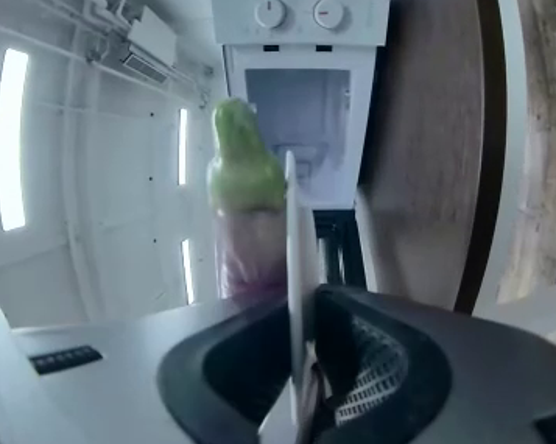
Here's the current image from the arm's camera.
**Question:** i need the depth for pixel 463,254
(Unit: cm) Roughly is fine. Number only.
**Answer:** 17

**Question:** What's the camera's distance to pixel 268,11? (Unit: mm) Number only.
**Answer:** 219

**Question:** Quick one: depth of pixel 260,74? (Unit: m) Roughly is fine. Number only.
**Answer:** 0.35

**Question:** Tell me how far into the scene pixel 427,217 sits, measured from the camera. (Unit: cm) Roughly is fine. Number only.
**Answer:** 22

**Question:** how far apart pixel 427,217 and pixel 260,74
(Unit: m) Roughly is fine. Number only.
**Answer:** 0.33

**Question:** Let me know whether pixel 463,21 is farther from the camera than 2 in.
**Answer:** yes

